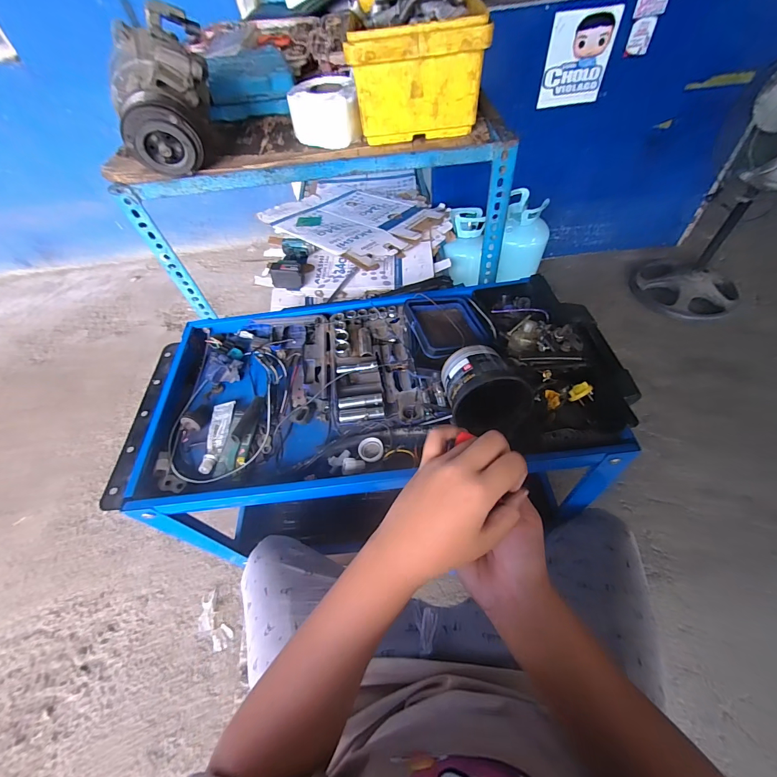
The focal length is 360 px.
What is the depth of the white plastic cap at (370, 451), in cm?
49.0
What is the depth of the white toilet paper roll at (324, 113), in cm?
57.4
